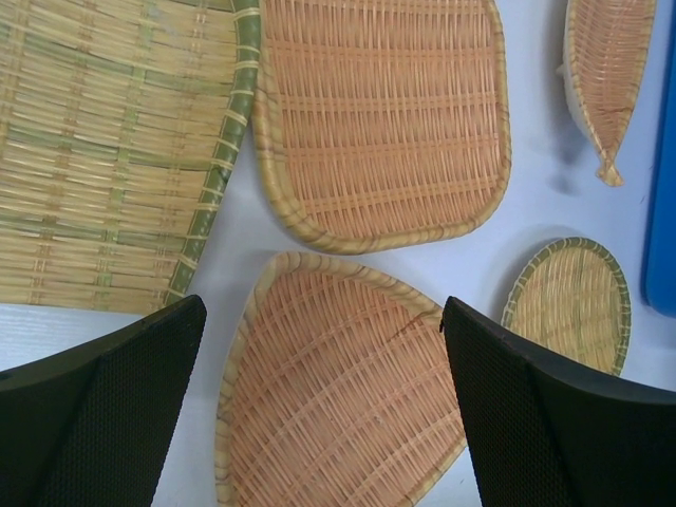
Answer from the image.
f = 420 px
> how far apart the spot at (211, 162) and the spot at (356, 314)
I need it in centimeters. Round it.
~13 cm
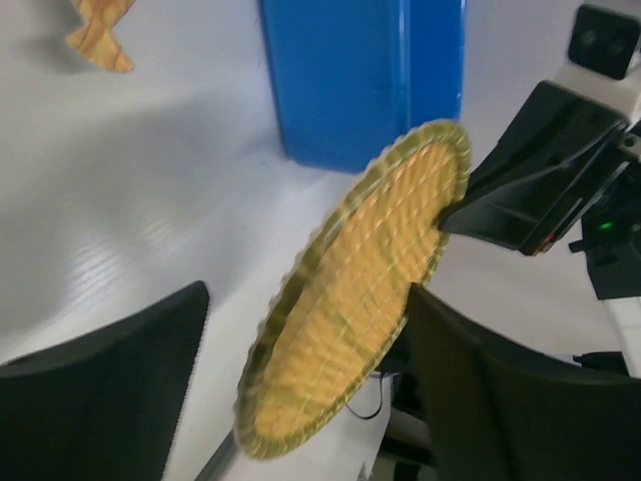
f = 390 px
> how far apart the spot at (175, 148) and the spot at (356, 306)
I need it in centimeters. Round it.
~19 cm
